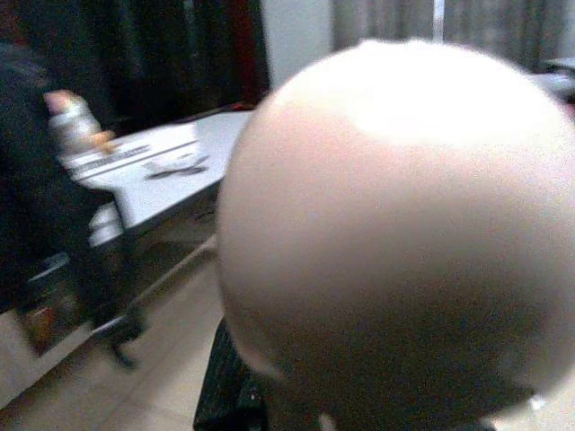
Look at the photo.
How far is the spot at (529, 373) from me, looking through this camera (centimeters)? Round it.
About 6 cm from the camera.
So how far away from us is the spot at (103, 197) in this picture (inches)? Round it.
Around 21 in.
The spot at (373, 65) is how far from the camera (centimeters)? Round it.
Close to 7 cm.
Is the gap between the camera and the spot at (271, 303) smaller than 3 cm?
no
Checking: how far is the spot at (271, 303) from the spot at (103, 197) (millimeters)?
Estimated: 544 mm.
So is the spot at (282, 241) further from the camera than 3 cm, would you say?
yes
